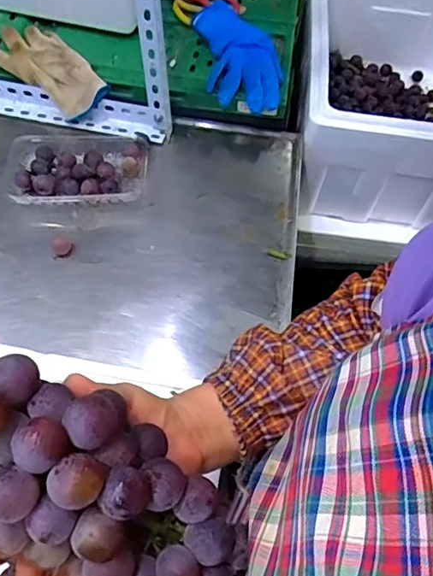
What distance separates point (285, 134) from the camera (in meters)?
0.731

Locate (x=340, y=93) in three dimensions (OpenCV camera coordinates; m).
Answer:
(0.228, -0.357, 0.930)

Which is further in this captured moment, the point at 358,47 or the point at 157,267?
the point at 358,47

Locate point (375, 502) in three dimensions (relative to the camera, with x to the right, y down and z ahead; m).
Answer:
(0.072, 0.098, 0.224)

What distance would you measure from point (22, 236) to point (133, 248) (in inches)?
5.66

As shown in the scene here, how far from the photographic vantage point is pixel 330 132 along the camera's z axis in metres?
0.706

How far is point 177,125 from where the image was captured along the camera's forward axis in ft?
2.452

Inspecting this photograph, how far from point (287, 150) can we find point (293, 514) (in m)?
0.569

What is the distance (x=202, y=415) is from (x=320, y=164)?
0.513 metres

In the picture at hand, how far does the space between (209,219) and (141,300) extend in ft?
0.480

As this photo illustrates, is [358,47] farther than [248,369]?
Yes

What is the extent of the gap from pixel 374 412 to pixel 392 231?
67.6 cm

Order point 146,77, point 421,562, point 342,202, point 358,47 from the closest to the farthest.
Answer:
1. point 421,562
2. point 146,77
3. point 342,202
4. point 358,47

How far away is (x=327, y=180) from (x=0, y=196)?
476mm

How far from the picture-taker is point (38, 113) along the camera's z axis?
0.742 m

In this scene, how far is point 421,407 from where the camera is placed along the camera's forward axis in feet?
0.715

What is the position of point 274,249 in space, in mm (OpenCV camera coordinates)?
(74, -50, 644)

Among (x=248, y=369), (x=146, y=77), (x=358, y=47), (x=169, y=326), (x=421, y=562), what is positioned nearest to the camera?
(x=421, y=562)

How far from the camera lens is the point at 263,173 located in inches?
28.07

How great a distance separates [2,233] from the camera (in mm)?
649

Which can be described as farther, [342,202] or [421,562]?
[342,202]

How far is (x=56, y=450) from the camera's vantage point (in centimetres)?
23.6

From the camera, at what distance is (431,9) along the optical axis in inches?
34.51
